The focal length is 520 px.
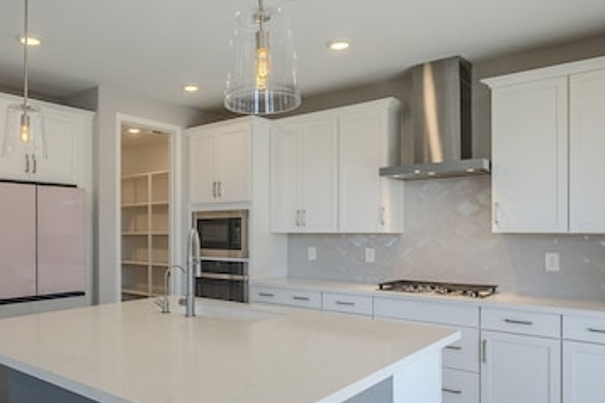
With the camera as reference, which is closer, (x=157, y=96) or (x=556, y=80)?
(x=556, y=80)

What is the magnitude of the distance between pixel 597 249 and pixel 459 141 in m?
1.10

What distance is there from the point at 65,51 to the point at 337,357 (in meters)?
2.88

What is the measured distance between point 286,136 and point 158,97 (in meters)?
1.23

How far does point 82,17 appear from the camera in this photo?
9.58 feet

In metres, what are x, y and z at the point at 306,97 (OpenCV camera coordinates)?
(0.01, -0.97, 5.07)

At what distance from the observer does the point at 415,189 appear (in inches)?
174

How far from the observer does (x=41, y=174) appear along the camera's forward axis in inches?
152

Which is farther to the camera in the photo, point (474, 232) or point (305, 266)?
point (305, 266)

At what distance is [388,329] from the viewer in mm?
2304

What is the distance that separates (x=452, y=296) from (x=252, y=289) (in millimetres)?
1662

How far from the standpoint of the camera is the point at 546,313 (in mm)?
3365

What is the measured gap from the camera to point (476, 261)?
4159 mm

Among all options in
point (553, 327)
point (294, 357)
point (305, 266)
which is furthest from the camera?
point (305, 266)

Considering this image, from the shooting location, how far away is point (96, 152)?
14.0 feet

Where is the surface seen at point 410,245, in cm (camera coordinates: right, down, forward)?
(84, 37, 443)

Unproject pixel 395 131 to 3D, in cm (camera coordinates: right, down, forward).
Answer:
(71, -55, 441)

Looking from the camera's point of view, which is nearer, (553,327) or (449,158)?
(553,327)

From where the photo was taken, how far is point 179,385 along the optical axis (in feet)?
4.59

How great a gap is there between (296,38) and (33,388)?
257 centimetres

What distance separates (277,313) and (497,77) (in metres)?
2.33

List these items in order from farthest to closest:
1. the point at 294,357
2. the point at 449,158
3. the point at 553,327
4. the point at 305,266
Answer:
the point at 305,266 > the point at 449,158 > the point at 553,327 > the point at 294,357

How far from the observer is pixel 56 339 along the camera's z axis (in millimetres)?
1884
